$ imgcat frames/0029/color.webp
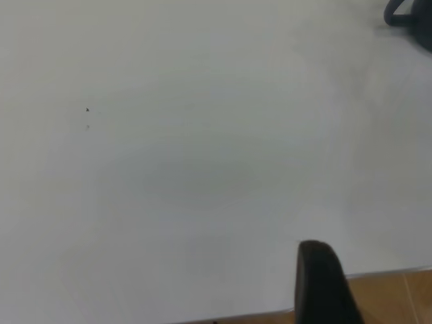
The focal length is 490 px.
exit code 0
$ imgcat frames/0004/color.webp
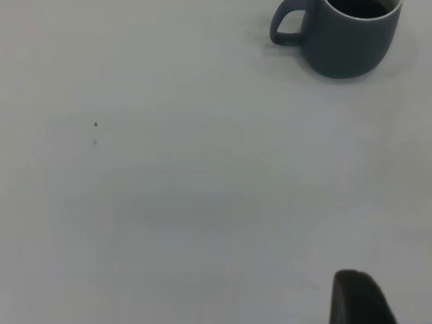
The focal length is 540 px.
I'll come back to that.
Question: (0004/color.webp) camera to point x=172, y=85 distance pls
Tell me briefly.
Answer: 23.3 inches from the camera.

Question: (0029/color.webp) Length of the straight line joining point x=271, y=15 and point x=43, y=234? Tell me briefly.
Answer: Roughly 14.4 inches in a straight line.

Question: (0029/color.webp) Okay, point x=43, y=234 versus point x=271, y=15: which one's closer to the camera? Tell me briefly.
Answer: Point x=43, y=234 sits closer.

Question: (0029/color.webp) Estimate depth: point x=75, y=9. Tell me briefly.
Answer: 24.4 inches from the camera.

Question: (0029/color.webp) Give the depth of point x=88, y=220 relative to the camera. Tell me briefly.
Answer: 19.9 inches from the camera.

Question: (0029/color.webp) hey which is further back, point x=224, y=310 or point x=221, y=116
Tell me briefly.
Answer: The farther one is point x=221, y=116.

